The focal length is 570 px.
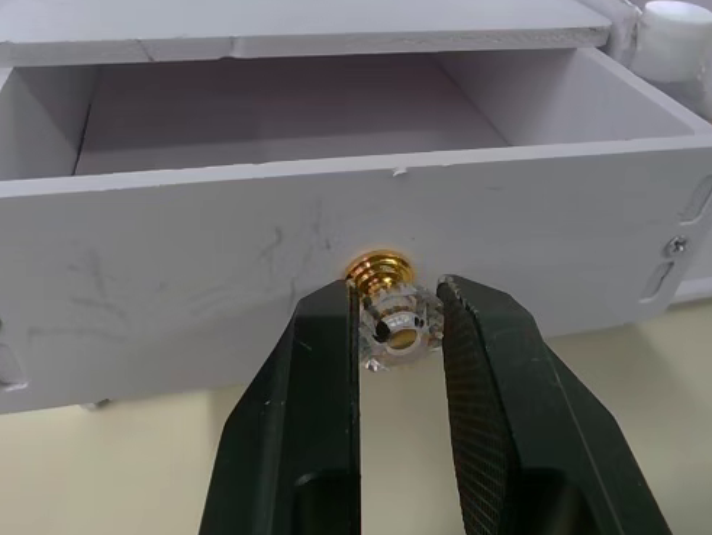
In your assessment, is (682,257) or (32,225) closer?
(32,225)

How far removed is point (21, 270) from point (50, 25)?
6.9 cm

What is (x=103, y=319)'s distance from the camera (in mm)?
93

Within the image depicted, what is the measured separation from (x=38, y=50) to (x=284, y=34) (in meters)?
0.052

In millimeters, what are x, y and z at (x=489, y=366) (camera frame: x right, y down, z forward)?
(16, 12, 69)

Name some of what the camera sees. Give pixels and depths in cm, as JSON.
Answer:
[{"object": "drawer", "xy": [318, 263], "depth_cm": 9.5}]

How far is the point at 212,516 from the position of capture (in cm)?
5.8

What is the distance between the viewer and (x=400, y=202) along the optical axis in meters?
0.091

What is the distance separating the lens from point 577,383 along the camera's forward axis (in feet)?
0.225

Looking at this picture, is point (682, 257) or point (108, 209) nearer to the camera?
point (108, 209)

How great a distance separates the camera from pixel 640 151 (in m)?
0.095

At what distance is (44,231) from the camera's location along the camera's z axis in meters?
0.080

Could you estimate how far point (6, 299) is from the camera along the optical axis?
3.39 inches

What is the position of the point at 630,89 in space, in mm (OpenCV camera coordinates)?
(60, -39, 124)

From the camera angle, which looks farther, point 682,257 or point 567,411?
point 682,257

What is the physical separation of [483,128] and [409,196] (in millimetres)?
100

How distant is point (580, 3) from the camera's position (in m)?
0.163

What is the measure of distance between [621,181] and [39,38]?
0.118m
